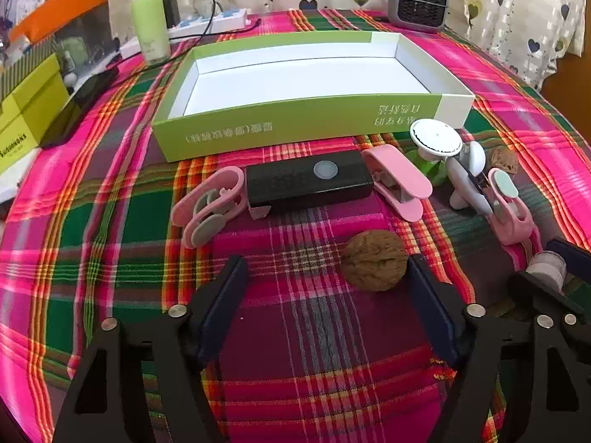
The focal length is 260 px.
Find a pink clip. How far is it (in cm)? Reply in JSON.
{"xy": [402, 184], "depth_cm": 13.0}
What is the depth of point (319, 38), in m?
0.249
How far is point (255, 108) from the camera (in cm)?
14.8
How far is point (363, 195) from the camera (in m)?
0.139
